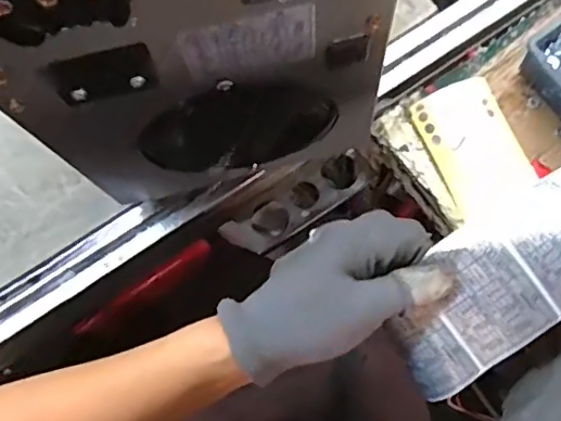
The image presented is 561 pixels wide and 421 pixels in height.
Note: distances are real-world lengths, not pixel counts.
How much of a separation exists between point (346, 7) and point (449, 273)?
0.517ft

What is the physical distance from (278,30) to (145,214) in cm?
30.4

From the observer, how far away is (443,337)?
336mm

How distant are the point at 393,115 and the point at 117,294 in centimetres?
32.0

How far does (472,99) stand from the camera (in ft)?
1.872

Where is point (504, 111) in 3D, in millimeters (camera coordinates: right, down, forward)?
(219, -96, 568)

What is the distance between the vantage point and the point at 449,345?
335 mm

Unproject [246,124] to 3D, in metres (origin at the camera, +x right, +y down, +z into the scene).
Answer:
(-0.021, -0.062, 0.442)

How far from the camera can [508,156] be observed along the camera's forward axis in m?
0.529

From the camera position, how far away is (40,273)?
59.2 centimetres

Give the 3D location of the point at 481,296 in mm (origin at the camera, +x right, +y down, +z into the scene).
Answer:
(115, 49, 328)

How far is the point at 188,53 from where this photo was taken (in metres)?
0.340

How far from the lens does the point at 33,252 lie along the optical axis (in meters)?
0.597

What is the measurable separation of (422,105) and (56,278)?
38.4 centimetres

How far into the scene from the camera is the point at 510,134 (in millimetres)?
543

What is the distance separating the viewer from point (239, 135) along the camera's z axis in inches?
17.90

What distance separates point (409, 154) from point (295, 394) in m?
0.245
